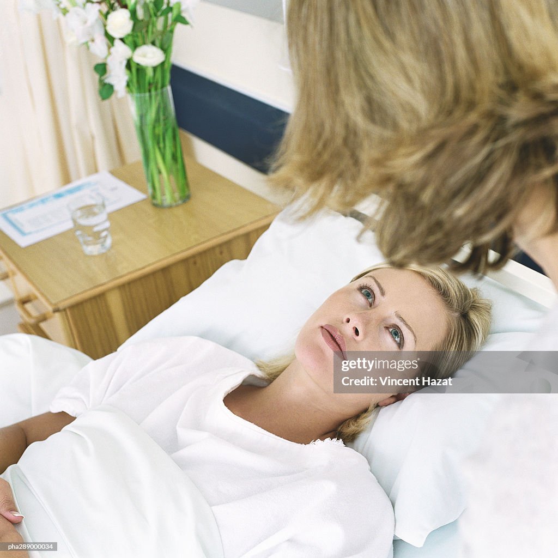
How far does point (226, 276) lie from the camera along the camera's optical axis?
164cm

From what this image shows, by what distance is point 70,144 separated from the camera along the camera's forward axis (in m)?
2.57

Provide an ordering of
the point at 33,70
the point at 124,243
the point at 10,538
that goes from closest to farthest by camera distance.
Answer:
the point at 10,538
the point at 124,243
the point at 33,70

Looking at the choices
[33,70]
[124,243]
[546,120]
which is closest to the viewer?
[546,120]

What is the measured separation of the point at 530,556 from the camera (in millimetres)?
616

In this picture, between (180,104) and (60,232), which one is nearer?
(60,232)

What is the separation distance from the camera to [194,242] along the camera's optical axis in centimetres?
186

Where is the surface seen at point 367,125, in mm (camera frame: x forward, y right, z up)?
(647, 85, 149)

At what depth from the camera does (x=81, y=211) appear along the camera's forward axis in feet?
6.16

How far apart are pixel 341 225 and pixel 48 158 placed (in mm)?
1440

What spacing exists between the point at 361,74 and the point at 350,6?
62 millimetres

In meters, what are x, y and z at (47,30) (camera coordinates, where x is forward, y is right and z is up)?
(2.37, -0.83, 0.88)

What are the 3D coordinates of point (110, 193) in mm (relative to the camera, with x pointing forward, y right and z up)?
(2150, -544, 275)

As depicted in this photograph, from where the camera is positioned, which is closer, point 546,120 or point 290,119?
point 546,120

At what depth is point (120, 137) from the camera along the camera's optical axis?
2.68 m

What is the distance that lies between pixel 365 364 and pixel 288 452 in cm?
22

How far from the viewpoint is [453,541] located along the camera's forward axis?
112 cm

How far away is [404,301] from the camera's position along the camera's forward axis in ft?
4.22

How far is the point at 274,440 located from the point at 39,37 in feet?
5.95

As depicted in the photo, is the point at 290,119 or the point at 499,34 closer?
the point at 499,34

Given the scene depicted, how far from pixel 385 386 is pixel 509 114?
767mm

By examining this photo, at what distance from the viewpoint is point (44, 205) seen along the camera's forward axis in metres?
2.13

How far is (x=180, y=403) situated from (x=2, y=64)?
165cm
